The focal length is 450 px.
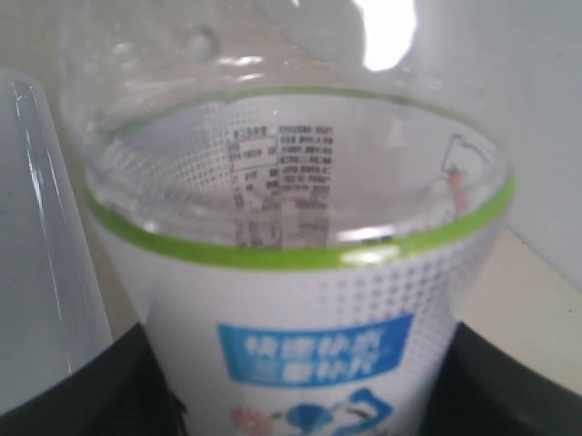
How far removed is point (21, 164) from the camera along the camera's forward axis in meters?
0.24

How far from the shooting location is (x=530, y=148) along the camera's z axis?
35.0cm

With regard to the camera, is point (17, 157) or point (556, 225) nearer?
point (17, 157)

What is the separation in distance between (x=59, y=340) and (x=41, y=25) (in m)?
0.28

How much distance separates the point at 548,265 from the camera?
0.35 meters

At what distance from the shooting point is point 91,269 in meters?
0.21

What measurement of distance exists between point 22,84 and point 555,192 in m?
0.39

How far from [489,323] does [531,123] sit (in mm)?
163

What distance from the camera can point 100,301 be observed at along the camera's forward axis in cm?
19.7

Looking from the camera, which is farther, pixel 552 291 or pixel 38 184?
pixel 552 291

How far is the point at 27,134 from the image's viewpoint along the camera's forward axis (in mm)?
263

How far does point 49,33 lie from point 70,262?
0.23 metres

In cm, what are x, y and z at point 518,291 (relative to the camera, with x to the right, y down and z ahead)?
(15.9, 6.1, 31.4)

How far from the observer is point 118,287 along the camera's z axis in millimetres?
213

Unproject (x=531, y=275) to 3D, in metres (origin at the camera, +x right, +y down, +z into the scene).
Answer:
(0.178, 0.054, 0.333)

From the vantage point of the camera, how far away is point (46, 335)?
0.18 meters

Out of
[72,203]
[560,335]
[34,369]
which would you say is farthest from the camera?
[560,335]

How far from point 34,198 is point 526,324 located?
11.78 inches

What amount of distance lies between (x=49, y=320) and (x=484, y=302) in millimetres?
250

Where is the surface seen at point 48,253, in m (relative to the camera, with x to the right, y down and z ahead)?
(-0.113, 0.024, 0.211)

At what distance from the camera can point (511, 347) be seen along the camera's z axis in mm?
271

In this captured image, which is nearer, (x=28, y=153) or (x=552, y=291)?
(x=28, y=153)

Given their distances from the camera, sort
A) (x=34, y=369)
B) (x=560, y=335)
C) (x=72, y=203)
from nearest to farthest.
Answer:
(x=34, y=369), (x=72, y=203), (x=560, y=335)
